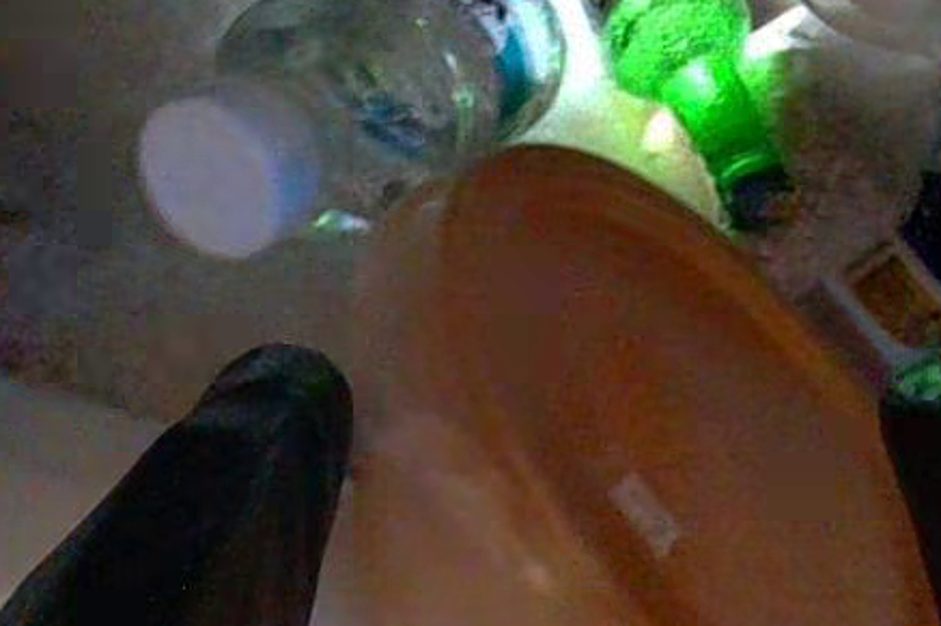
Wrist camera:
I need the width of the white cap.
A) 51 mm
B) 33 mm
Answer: B
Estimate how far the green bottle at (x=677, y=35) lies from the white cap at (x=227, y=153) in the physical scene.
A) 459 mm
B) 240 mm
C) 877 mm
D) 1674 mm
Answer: B
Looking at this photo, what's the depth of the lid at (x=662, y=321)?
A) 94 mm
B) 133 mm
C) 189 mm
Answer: C
